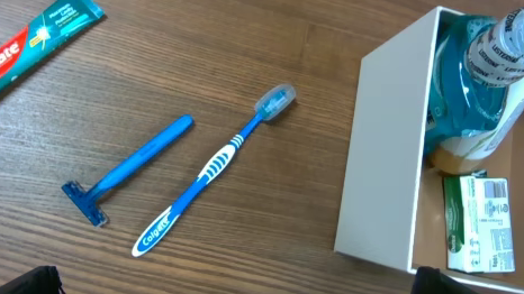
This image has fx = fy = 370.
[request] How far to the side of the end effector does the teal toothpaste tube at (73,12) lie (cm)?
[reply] left 13.2 cm
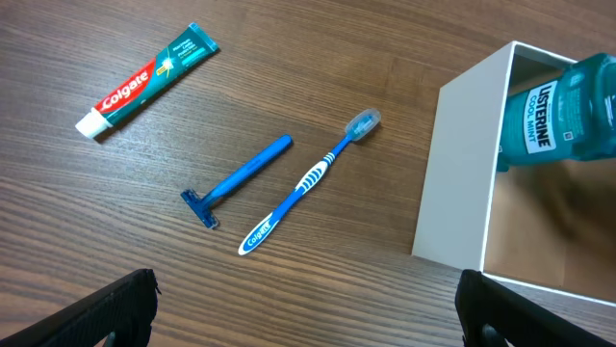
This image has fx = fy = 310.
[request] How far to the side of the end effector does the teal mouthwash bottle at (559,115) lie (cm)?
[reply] right 18.1 cm
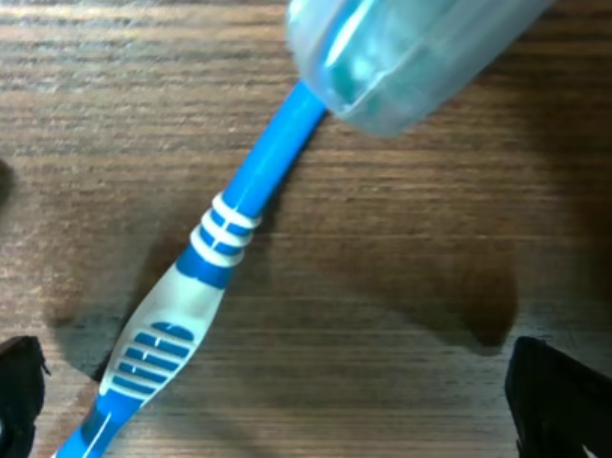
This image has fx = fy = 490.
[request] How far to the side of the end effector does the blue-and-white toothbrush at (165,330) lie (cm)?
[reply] left 1.8 cm
